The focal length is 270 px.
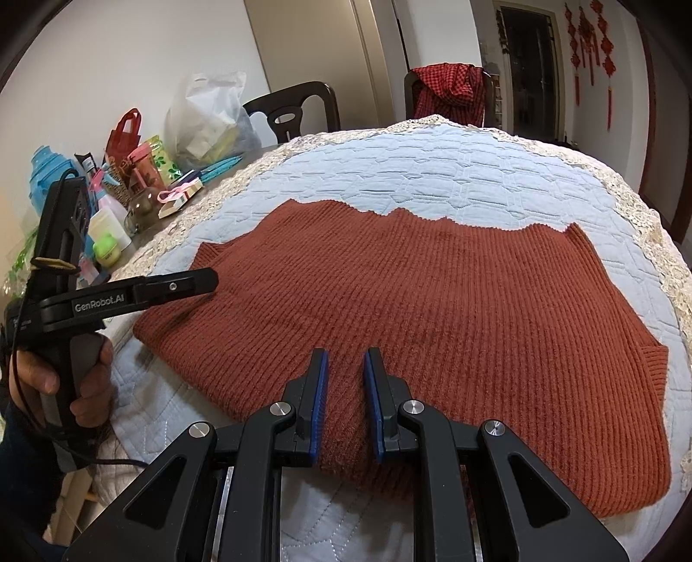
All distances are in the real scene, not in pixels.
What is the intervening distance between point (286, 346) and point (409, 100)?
3.821ft

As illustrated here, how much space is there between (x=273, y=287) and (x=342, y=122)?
1.17 metres

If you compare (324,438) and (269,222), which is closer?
(324,438)

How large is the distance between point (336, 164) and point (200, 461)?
42.2 centimetres

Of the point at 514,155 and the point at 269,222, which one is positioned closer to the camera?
the point at 269,222

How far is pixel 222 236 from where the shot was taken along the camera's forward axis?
0.29m

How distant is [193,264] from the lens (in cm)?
22.7

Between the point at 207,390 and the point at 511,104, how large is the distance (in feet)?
11.72

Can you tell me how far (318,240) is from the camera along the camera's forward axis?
0.21 m

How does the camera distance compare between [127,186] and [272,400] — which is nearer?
[272,400]

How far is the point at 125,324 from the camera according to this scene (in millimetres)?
206

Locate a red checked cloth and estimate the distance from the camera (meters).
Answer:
[448, 89], 0.693 meters

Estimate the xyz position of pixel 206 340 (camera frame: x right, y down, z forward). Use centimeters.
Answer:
(-8.5, 3.1, 14.9)

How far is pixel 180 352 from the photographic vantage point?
14.5cm

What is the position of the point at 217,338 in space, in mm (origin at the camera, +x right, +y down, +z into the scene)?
(-77, 30, 148)

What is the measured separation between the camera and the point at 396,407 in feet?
0.27

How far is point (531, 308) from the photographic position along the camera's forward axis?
123 millimetres

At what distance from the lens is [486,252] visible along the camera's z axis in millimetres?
167
